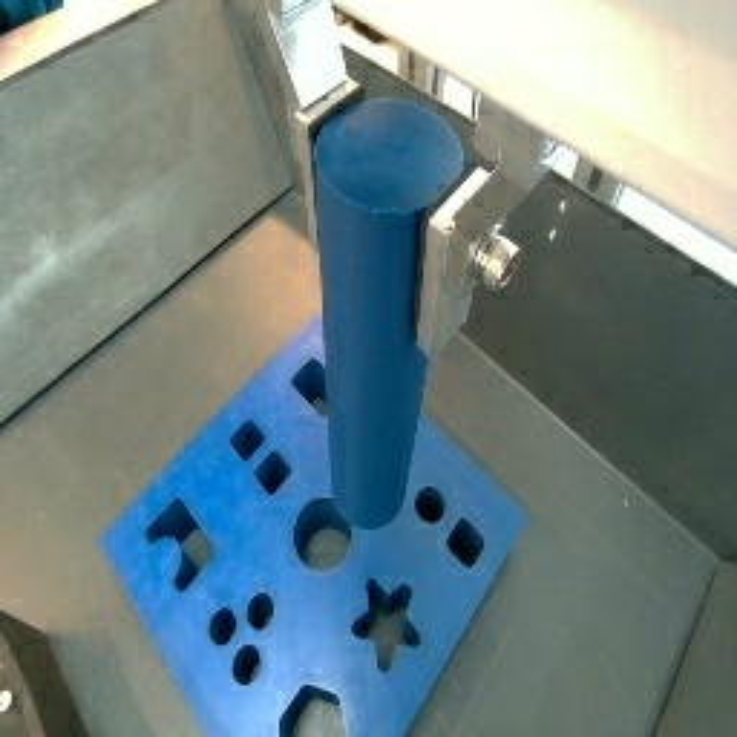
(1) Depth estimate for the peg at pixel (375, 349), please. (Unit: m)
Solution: 0.140 m
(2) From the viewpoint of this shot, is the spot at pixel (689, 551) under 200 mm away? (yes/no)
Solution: no
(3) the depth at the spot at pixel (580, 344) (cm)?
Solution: 37.4 cm
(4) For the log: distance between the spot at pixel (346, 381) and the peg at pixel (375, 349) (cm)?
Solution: 1.9 cm
